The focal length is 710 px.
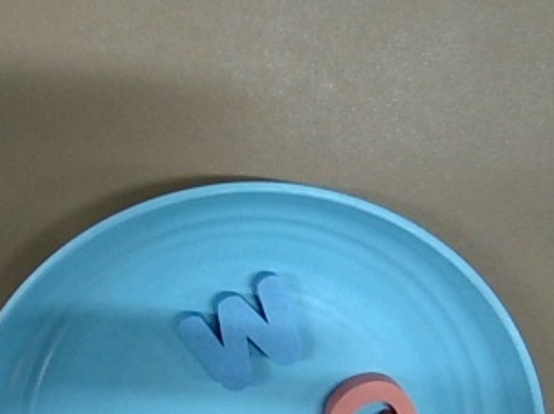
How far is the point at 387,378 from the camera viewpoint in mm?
252

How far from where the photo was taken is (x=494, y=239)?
0.256 meters

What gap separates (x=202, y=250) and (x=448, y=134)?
0.093 m

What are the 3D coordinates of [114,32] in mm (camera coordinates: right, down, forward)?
(-53, -57, 230)

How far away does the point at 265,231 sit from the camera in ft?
0.770

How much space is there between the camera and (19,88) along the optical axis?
0.229 meters

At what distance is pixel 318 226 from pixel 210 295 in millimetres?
44

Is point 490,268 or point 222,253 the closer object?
point 222,253

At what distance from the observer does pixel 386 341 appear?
9.86 inches

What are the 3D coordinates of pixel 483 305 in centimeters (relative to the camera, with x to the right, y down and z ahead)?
(6.7, 3.2, 23.5)

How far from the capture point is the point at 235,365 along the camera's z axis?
0.243 metres

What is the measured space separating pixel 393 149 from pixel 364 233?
0.033 m

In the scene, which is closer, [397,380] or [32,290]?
[32,290]

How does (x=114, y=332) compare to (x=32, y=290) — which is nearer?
(x=32, y=290)

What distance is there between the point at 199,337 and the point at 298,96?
0.289ft

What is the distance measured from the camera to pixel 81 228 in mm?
238

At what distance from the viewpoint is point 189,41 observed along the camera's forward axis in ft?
0.766

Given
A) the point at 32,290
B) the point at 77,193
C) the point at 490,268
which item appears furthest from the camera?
the point at 490,268

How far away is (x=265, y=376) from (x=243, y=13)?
0.124 meters

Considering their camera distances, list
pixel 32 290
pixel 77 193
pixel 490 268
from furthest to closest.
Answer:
pixel 490 268 → pixel 77 193 → pixel 32 290

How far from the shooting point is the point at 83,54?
23.0 cm

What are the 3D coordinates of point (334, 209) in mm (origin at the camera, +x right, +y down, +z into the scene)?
(18, 1, 227)
